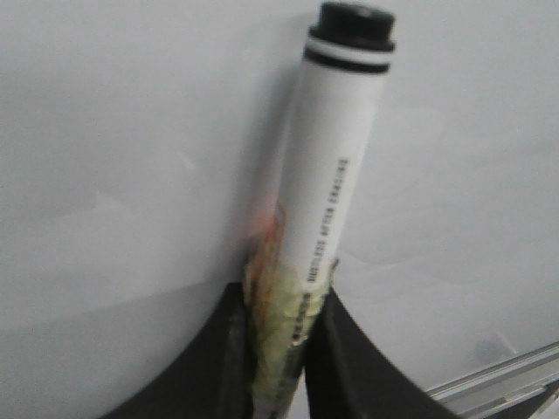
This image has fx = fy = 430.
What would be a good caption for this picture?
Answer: A white, marker-like stick with a dark tip stands out against a plain grey surface.
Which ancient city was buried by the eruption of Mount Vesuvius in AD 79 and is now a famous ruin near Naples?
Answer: Pompeii was buried by that eruption.
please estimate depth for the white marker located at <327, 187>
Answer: 80 mm
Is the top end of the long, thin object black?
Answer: Yes, it's black.
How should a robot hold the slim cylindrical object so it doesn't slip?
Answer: Grip it gently but firmly around the middle of its barrel, with the jaws closing across its narrow side.
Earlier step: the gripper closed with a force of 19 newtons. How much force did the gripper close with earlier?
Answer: It closed with a force of 19 newtons.
